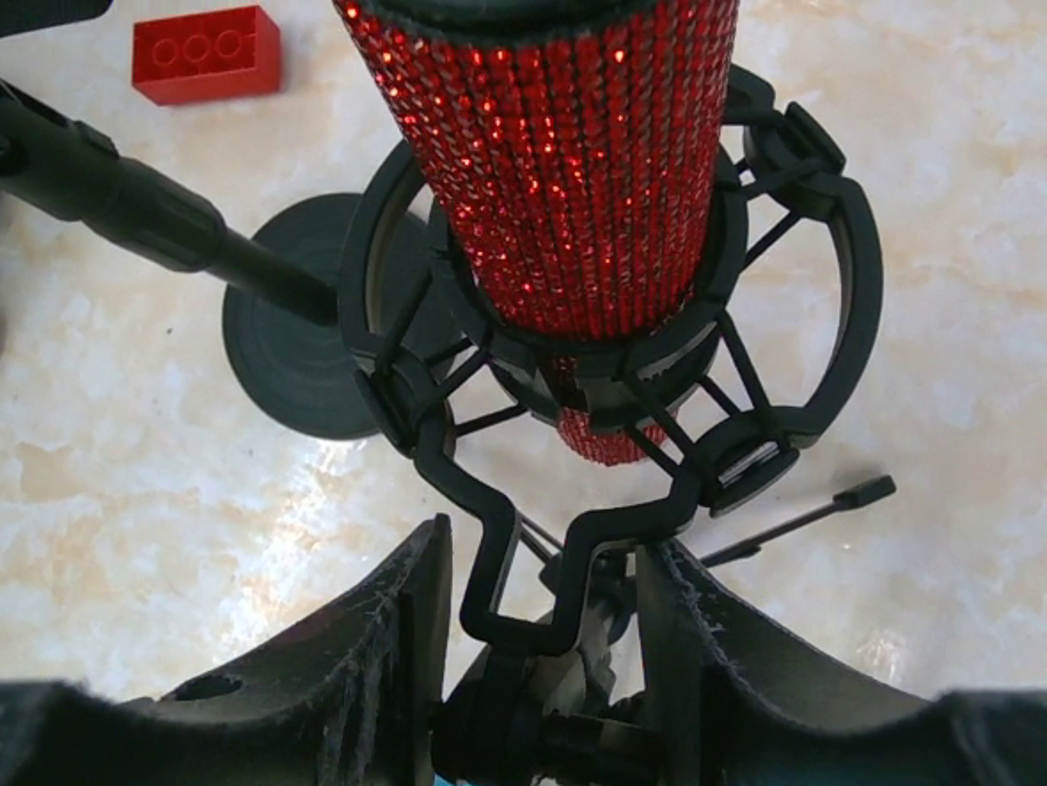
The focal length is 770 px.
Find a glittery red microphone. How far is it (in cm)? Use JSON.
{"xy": [554, 98], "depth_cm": 7.0}
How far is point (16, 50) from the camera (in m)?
0.39
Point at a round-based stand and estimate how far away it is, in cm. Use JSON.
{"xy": [288, 355], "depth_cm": 33.2}
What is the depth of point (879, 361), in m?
0.31
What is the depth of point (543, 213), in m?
0.09
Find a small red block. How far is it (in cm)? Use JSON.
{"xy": [204, 54], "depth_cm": 35.0}
